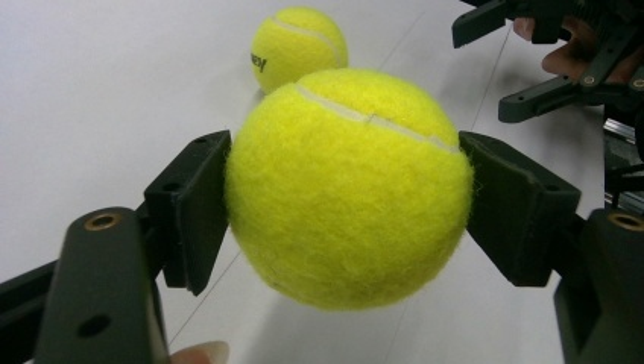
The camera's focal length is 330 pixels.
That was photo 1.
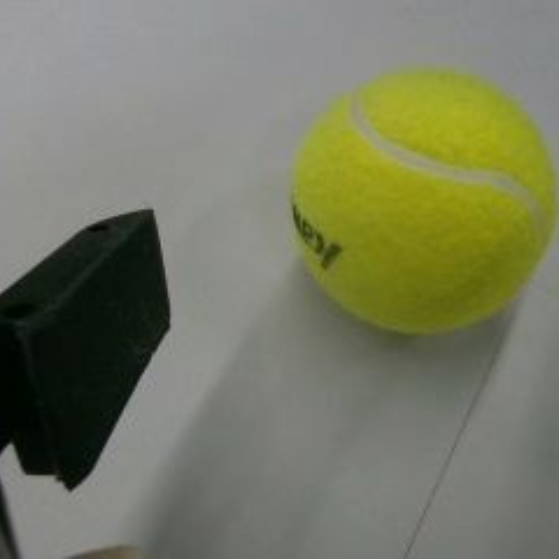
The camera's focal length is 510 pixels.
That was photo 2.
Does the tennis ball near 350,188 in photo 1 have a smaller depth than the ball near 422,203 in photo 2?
Yes
